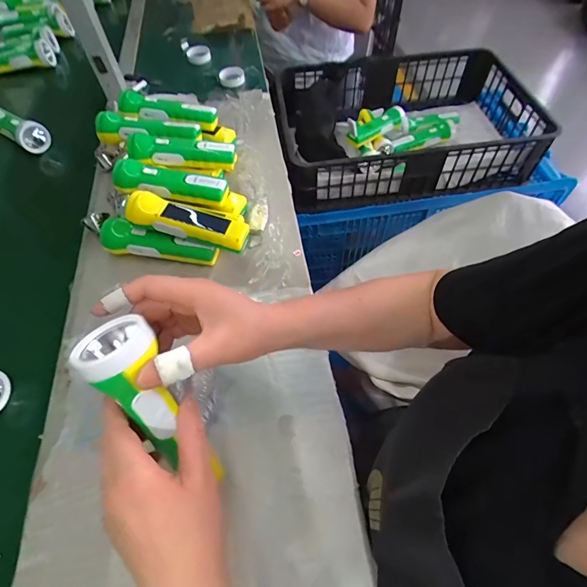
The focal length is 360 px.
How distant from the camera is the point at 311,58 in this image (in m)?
1.212

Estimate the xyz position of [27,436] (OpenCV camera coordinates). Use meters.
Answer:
(-0.340, 0.184, 0.465)

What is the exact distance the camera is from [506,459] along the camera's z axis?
210 millimetres

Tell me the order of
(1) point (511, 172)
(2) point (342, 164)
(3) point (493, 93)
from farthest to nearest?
(3) point (493, 93) > (1) point (511, 172) > (2) point (342, 164)

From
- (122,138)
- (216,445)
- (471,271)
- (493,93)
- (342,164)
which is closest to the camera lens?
(471,271)

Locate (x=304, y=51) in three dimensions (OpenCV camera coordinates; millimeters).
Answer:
(36, -784, 1178)

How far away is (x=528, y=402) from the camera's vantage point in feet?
0.695

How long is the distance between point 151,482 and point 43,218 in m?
0.830

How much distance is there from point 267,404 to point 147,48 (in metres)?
0.977

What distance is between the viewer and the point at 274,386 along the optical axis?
42.4cm

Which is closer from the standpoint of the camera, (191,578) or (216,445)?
(191,578)

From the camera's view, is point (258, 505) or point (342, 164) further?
point (342, 164)

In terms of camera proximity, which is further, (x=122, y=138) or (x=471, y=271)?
(x=122, y=138)

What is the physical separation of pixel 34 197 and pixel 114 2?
682mm

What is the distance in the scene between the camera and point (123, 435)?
0.821 ft

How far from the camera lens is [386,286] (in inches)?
14.92

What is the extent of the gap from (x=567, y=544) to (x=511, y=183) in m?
0.890

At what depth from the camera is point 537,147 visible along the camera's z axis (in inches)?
31.41

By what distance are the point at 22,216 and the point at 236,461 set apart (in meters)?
0.790

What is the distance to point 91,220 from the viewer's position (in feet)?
1.809

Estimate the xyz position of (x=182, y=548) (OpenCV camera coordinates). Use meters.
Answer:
(-0.069, 0.160, 0.227)

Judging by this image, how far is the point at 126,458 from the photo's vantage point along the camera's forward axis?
23.9 cm

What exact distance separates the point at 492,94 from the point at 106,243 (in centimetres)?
107.1
